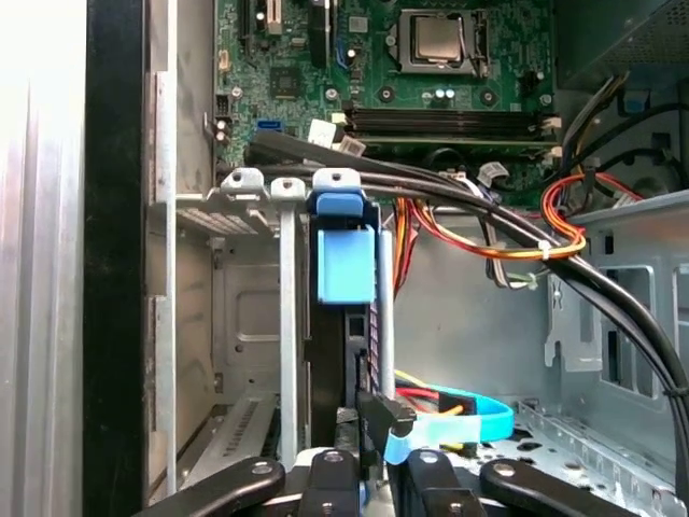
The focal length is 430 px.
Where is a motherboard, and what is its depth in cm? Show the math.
Position in the image: (417, 78)
Endpoints: (216, 93), (552, 93)
Size in pixels = 552 − 216 = 336 px
Real size ≈ 24.2 cm
Depth = focal length × real size ÷ size in pixels = 430 × 24.2 ÷ 336 = 31.0 cm
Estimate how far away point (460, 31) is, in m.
0.300
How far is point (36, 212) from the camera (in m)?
0.301
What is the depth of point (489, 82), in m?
0.307
